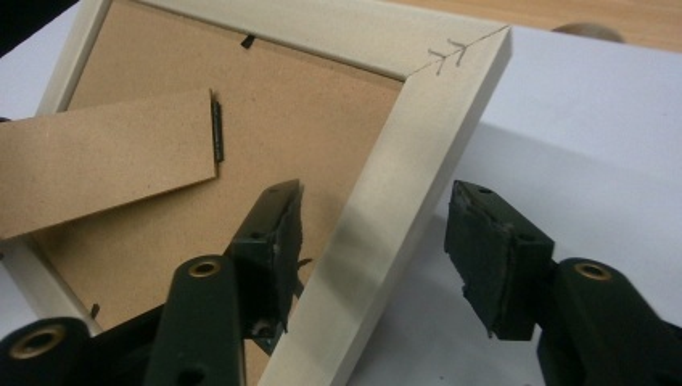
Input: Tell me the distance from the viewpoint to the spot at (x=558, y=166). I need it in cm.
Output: Roughly 17.6 cm from the viewpoint.
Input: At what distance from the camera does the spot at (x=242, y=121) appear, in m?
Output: Close to 0.146 m.
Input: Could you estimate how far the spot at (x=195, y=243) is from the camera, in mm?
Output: Its depth is about 139 mm.
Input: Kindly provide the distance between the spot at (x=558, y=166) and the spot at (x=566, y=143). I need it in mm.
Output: Close to 15 mm.
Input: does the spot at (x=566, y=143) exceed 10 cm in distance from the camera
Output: yes
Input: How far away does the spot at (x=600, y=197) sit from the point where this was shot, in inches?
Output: 6.4 in.
